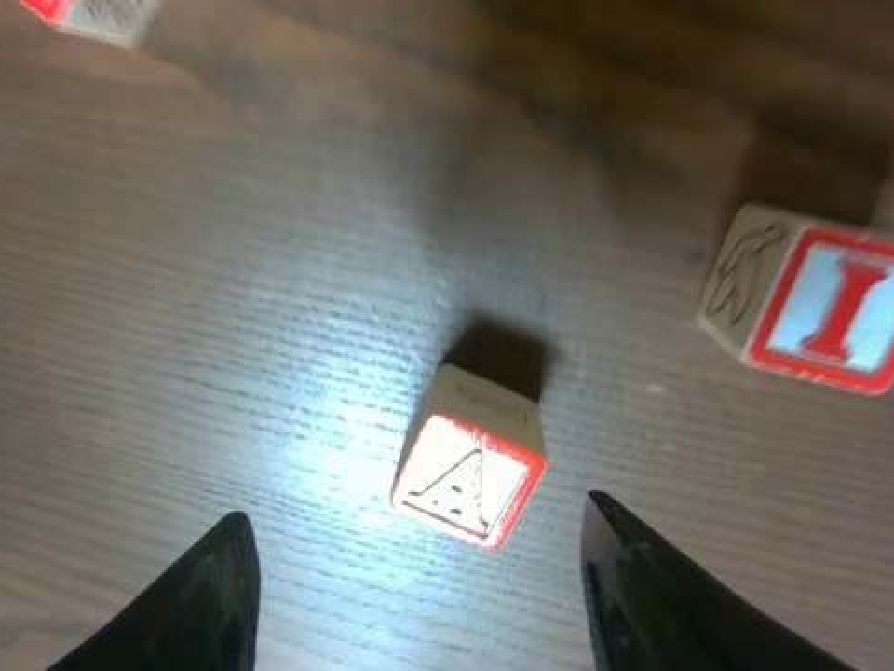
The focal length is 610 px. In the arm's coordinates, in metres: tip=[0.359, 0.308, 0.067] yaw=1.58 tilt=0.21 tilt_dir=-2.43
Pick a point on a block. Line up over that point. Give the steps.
Block: pixel (824, 291)
Spot straight below the gripper: (429, 432)
Error right in the picture ≈ 0.076 m
Error up in the picture ≈ 0.035 m
Picture right, in the arm's axes = (cos(yaw), sin(yaw)) = (cos(1.58), sin(1.58)) = (-0.009, 1.000)
Picture up, in the arm's axes = (-sin(yaw), cos(yaw)) = (-1.000, -0.009)
Move = error right × picture right + error up × picture up = 0.076 × (-0.009, 1.000) + 0.035 × (-1.000, -0.009) = (-0.036, 0.076) m
Goal = tip + move = (0.359, 0.308) + (-0.036, 0.076) = (0.323, 0.384) m
Distance to move = √((-0.036)² + 0.076²) = 0.084 m
Lined up before moving (within 0.02 m)? 0.084 ≥ 0.02, so no
